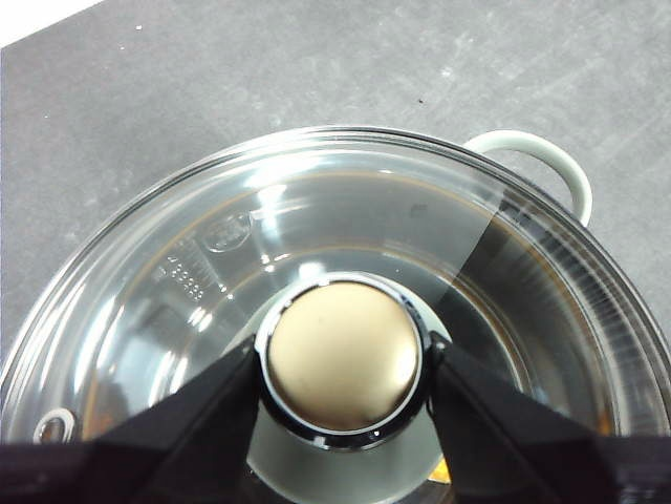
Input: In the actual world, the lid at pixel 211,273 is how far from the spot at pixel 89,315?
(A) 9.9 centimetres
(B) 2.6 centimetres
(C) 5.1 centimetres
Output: C
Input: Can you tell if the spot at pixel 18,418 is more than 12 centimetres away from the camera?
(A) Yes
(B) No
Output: A
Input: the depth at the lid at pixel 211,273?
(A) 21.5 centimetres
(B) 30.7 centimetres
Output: A
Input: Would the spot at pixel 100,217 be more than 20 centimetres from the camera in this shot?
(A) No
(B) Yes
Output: B
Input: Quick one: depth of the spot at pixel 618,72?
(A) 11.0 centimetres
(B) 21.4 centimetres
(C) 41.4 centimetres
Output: C
